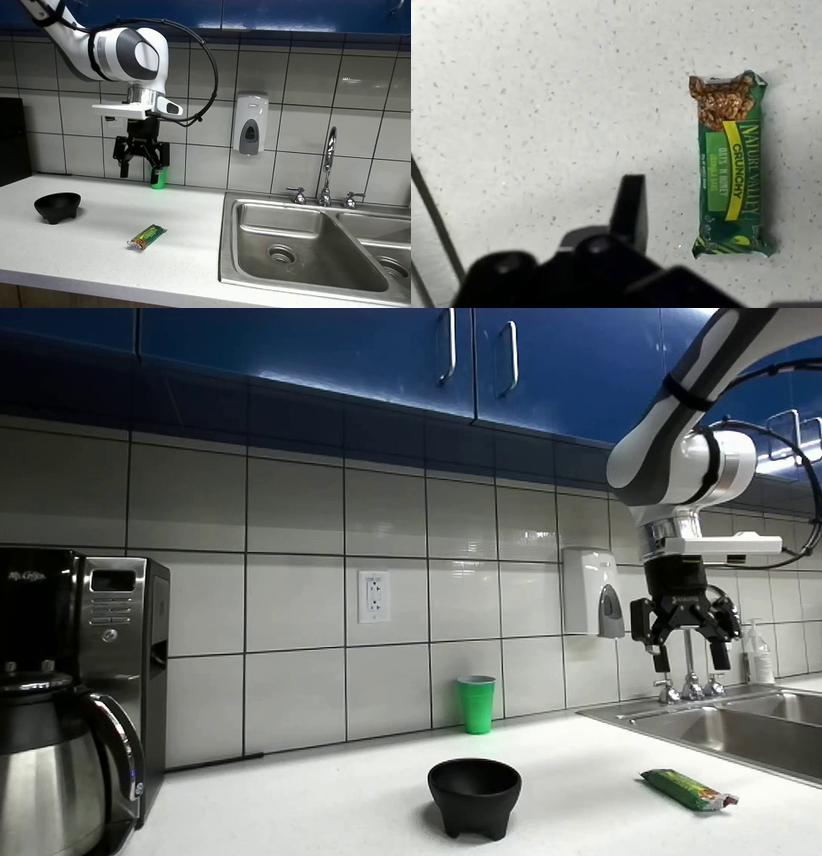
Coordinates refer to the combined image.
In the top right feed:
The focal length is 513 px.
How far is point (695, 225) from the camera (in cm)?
35.8
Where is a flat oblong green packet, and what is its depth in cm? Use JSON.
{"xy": [729, 168], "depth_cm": 32.7}
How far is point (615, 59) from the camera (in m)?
0.337
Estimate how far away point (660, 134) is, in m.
0.346
